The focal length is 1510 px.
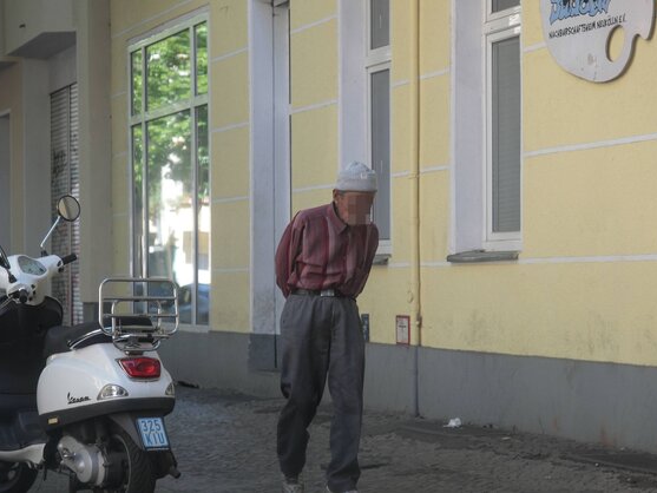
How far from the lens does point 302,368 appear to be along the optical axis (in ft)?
26.4

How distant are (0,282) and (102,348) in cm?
113

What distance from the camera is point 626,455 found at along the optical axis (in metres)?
9.20

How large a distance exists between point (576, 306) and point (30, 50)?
13309 mm

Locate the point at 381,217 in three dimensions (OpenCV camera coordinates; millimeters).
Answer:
(464, -253, 13211)

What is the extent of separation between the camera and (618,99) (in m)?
9.58

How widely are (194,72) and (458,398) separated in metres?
6.53

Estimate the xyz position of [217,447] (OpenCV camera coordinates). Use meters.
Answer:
(-0.82, 1.49, 11.21)

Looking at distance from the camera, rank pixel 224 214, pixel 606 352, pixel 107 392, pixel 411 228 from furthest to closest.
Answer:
pixel 224 214 > pixel 411 228 > pixel 606 352 > pixel 107 392

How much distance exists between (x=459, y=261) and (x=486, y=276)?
0.39 meters

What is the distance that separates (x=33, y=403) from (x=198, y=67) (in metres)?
8.04

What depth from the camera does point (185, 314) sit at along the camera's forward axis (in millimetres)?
16893

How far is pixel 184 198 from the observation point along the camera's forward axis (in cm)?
1716

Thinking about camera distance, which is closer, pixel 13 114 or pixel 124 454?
pixel 124 454

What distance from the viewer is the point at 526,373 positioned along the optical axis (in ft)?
34.4

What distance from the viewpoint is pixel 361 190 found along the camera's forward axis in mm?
8061

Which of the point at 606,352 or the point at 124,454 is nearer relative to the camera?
the point at 124,454

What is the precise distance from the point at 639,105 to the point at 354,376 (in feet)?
8.96

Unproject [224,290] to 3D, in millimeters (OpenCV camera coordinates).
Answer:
(-1079, 460, 15770)

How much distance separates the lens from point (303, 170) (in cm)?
1398

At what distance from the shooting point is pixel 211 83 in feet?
52.7

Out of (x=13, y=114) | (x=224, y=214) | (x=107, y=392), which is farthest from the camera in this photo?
(x=13, y=114)

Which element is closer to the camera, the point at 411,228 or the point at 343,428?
the point at 343,428
